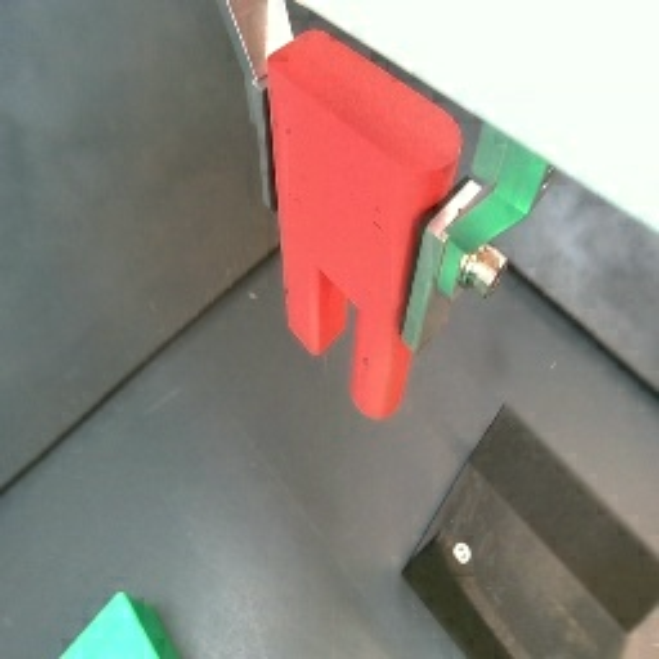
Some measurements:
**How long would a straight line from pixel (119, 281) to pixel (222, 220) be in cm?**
8.6

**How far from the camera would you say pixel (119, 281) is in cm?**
28.7

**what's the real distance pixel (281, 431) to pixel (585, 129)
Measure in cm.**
25.5

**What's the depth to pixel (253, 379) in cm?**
31.0

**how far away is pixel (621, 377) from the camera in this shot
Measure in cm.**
33.4

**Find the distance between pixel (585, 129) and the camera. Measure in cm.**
6.3

